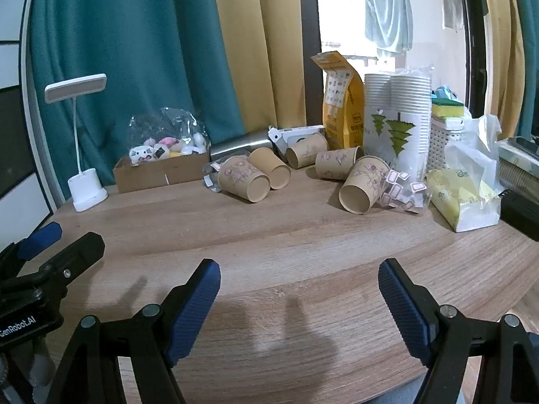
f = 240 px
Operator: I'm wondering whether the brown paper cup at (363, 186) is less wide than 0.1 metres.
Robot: yep
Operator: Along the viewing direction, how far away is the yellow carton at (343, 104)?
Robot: 0.462 metres
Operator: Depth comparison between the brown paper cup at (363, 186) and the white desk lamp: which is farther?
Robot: the white desk lamp
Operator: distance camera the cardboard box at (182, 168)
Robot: 0.516 metres
